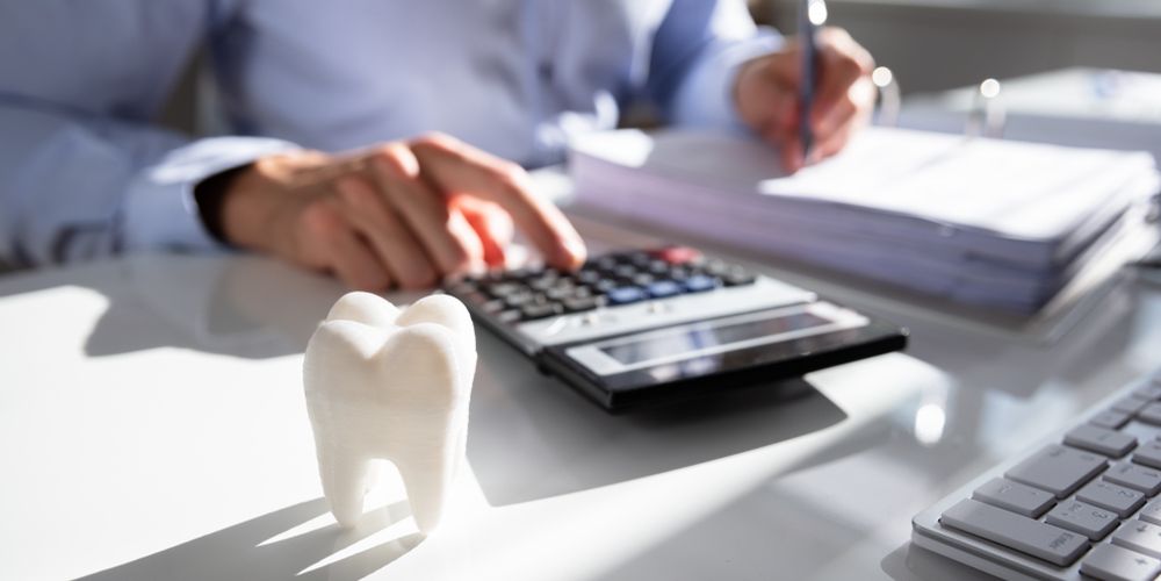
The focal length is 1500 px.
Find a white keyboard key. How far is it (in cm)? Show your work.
Position in the image: (1016, 531)
Opposite edges: (945, 511), (1082, 552)
Size in the image = √((1082 - 945)² + (552 - 511)²) = 143 px
Physical size ≈ 2.9 cm
Distance = focal length · physical size / size in the image = 1500 · 2.9 / 143 = 30.4 cm
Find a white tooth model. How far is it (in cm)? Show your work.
Position in the image: (389, 400)
Opposite edges: (354, 525), (398, 309)
Size in the image = √((398 - 354)² + (525 - 309)²) = 220 px
Physical size ≈ 4.4 cm
Distance = focal length · physical size / size in the image = 1500 · 4.4 / 220 = 30.0 cm
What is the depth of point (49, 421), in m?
0.360
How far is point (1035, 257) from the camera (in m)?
0.442
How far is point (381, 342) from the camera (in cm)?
29.6
